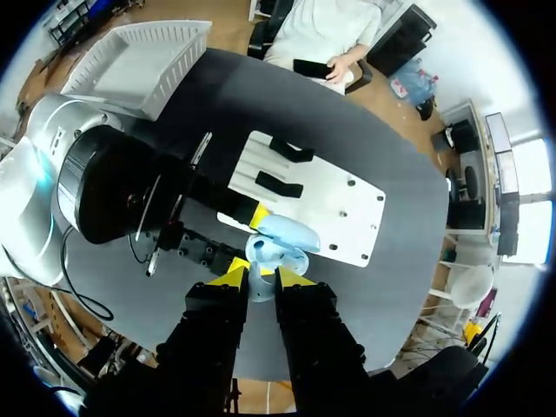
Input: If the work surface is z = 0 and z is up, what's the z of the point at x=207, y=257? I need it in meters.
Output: Its height is 0.148 metres.
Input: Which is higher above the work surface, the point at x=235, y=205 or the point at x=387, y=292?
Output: The point at x=235, y=205 is higher.
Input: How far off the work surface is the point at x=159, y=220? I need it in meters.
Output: It's 0.158 metres up.
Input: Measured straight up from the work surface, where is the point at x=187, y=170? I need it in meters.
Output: Its height is 0.159 metres.
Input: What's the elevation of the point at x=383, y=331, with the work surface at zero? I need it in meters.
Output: It's 0.000 metres up.
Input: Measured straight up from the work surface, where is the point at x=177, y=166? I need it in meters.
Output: Its height is 0.159 metres.
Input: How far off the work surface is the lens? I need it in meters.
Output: The camera is at 0.290 metres.
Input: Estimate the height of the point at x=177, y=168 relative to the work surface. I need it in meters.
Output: It's 0.159 metres up.
